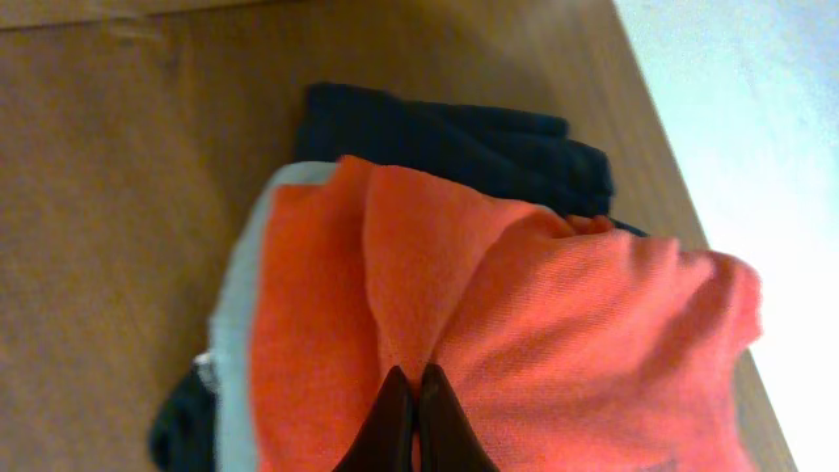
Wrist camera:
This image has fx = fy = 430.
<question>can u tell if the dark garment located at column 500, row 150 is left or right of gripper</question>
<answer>right</answer>
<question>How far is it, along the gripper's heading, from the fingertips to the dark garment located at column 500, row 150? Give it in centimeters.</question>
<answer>21.2 cm</answer>
